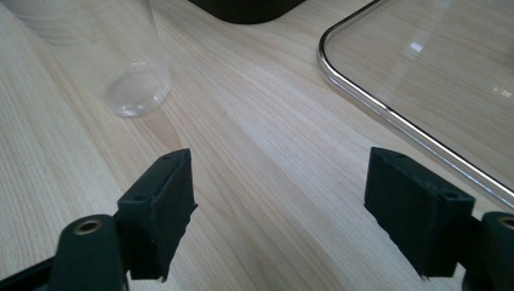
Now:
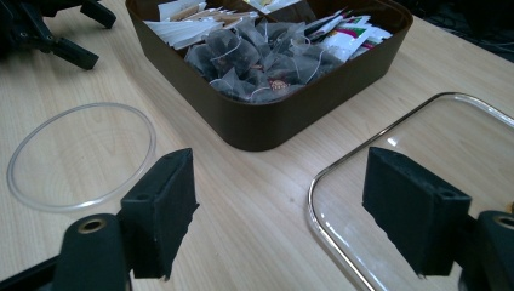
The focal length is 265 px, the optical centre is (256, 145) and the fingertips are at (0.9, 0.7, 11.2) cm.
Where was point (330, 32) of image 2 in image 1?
out of view
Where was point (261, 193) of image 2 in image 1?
[268, 57]
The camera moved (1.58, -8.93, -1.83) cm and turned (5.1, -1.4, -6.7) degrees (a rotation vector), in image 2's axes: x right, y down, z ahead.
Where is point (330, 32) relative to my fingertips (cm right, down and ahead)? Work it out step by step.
Same point in image 1: out of view, so can't triangulate
Depth by eye ~ 31.0 cm
Right of the camera ~ 8.7 cm
Down from the camera ~ -13.4 cm
Offset = (right, down, depth) - fingertips = (8.7, -13.4, 31.0) - (0.9, 0.7, 11.2) = (7.8, -14.1, 19.8) cm
Is that point where the fingertips would close? no
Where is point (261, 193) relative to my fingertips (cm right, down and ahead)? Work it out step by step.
Same point in image 1: (268, 57)
Lens distortion: small
Corrected for the turn = (268, 57) rotated by (-5.1, 1.4, 6.7) degrees = (283, 85)
Parallax in y = 85 - 193 = -108 px
Pixels from centre = 85 - 145 = -60 px
Depth = (focal length * move down - pixels from centre * move ahead) / parallax = (265 * (-8.93) - (-60) * (-1.83)) / (-108) = (-2366.45 - 109.8) / (-108) = -2476.25 / (-108) = 22.9 cm
Right of the camera = (x - centre x) * depth / focal length = (261 - 256) * 22.9 / 265 = 0.4 cm
Down from the camera = (y - centre y) * depth / focal length = (193 - 145) * 22.9 / 265 = 4.1 cm
Offset = (right, down, depth) - fingertips = (0.4, 4.1, 22.9) - (0.9, 0.7, 11.2) = (-0.5, 3.4, 11.7) cm
Is that point where the fingertips would close? no
